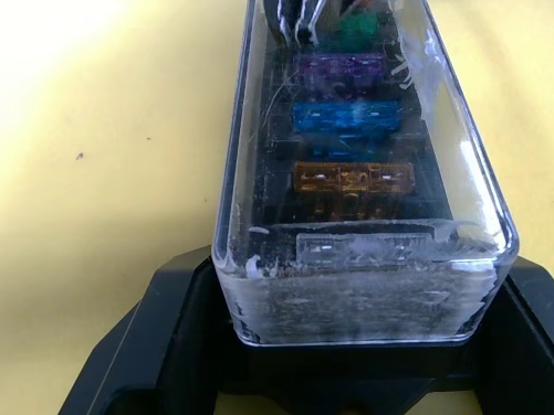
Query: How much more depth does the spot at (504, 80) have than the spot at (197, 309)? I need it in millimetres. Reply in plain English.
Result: by 84 mm
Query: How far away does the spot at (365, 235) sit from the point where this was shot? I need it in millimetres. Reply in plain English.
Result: Maybe 60 mm.
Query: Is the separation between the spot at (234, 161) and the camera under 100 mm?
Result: Yes
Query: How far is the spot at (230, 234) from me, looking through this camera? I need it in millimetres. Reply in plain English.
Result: Roughly 62 mm.
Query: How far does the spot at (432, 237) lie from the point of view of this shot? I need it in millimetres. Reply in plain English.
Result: 60 mm or so.
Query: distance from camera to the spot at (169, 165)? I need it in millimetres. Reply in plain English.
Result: It's roughly 132 mm from the lens.
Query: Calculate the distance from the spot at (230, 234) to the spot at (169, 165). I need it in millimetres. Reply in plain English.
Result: Approximately 76 mm.
